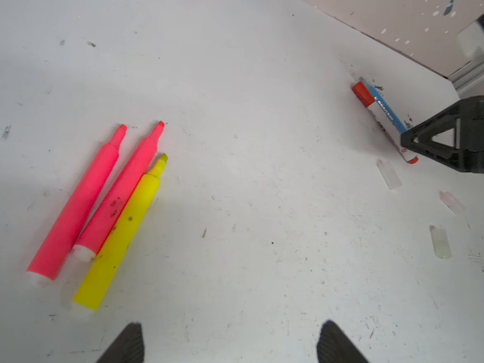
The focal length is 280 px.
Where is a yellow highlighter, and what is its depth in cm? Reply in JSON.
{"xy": [119, 233], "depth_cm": 18.8}
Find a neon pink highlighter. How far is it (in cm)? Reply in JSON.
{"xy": [80, 208], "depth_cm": 18.3}
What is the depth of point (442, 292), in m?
0.342
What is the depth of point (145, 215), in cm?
21.5
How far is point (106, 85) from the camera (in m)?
0.247
